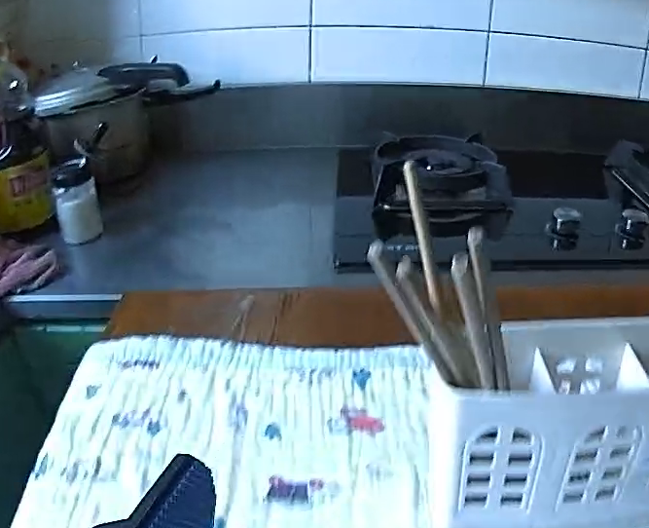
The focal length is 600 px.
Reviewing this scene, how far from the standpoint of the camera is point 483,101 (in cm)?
107.2

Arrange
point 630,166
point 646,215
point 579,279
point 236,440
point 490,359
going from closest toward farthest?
1. point 490,359
2. point 236,440
3. point 579,279
4. point 646,215
5. point 630,166

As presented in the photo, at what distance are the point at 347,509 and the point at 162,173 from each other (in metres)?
0.782

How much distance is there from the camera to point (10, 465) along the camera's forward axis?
67.9cm

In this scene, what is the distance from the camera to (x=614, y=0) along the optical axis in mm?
973

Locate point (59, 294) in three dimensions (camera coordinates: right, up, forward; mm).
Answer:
(-335, -34, 702)

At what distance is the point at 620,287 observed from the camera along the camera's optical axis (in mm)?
652

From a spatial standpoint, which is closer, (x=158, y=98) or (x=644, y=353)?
(x=644, y=353)

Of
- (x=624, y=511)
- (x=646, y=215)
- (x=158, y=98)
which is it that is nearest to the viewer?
(x=624, y=511)

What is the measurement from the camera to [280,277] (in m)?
0.714

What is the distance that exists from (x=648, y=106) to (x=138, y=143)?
972mm

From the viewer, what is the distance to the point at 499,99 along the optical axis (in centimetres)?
106.8

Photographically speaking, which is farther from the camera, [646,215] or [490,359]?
[646,215]

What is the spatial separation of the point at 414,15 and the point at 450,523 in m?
0.920

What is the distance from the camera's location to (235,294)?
2.177 ft

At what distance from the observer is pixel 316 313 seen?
2.051 ft

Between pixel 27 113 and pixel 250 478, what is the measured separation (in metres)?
0.647

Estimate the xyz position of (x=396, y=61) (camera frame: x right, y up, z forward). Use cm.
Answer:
(12.3, 37.7, 107.2)

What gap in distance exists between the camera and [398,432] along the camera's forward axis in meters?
0.463

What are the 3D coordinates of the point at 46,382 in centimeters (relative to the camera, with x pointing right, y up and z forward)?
(-39.2, -15.3, 75.6)

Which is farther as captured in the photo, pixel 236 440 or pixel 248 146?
pixel 248 146

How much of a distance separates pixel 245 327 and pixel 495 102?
28.04 inches

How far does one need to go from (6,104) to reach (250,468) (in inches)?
25.62
